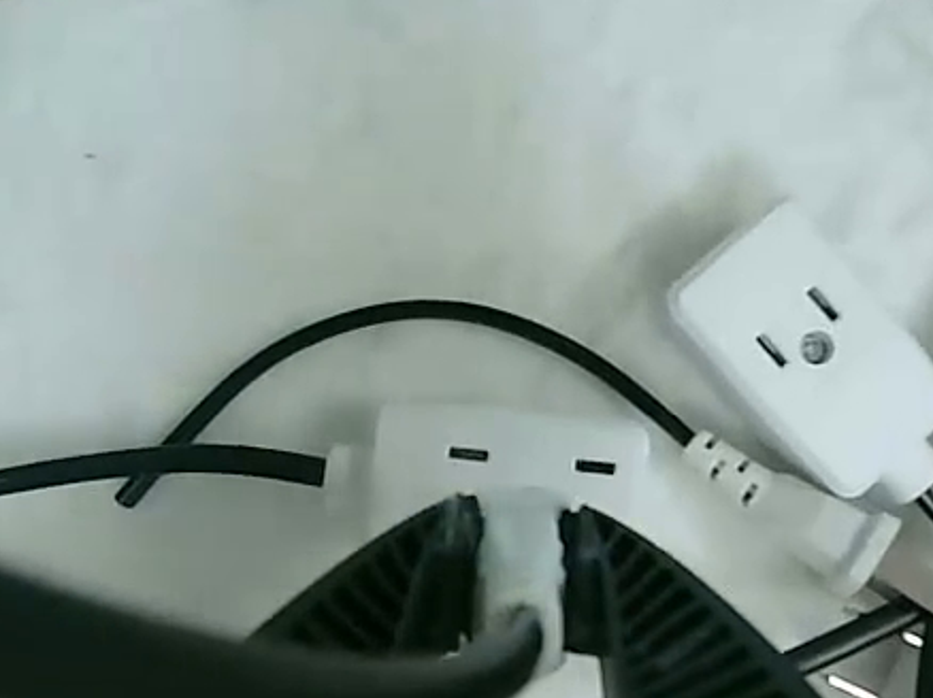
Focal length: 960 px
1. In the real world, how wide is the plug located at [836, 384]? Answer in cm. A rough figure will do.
Around 3 centimeters, I'd say.
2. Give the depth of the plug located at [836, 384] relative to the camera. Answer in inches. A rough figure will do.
I'd say 6 inches.
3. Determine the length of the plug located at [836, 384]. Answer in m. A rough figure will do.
I'd put the plug located at [836, 384] at 0.05 meters.
